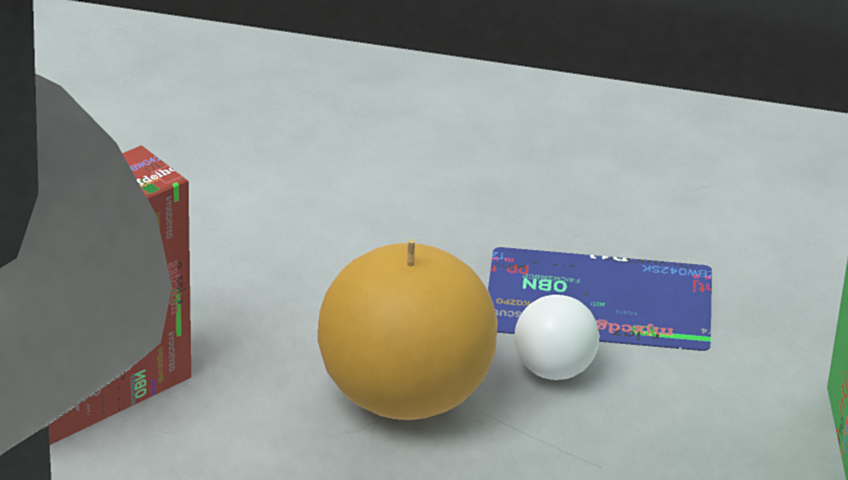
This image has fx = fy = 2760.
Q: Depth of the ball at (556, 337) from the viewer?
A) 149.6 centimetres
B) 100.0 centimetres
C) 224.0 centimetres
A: B
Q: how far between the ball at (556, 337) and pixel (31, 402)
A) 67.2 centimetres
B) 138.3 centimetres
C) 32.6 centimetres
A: C
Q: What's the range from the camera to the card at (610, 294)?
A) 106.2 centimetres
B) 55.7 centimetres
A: A
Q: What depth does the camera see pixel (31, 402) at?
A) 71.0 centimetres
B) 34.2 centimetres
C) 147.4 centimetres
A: A
